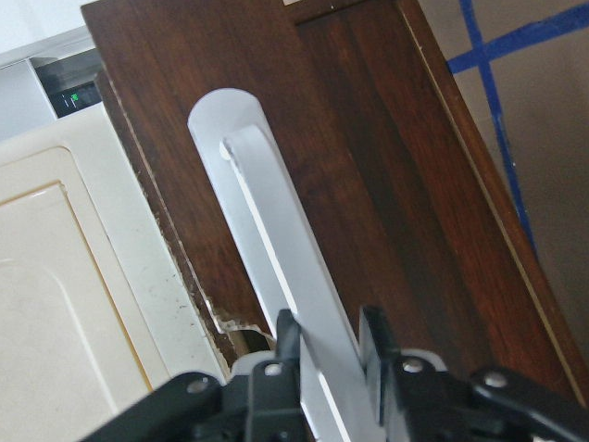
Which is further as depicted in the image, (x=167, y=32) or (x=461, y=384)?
(x=167, y=32)

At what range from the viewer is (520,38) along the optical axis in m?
0.219

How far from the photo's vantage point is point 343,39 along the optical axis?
272 mm

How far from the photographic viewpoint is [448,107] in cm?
27.7

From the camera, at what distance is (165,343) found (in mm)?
249

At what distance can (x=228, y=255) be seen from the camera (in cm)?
16.9

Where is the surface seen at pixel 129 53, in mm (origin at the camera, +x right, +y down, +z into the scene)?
(-64, -65, 168)

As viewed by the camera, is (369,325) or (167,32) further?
(167,32)

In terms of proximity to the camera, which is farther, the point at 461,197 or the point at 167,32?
the point at 461,197

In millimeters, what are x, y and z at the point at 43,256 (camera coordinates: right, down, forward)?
(-141, 20, 246)

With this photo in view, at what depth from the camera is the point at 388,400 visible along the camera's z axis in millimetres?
108

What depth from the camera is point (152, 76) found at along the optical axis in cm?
16.8

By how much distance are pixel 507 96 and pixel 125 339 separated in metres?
0.256

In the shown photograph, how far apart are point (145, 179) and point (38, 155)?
62mm

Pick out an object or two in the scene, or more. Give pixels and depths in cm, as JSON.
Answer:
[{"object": "white bar", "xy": [275, 231], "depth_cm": 13.8}]

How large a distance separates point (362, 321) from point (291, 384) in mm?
46

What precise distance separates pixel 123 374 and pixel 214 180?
0.149 m

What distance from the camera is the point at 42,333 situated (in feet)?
0.800
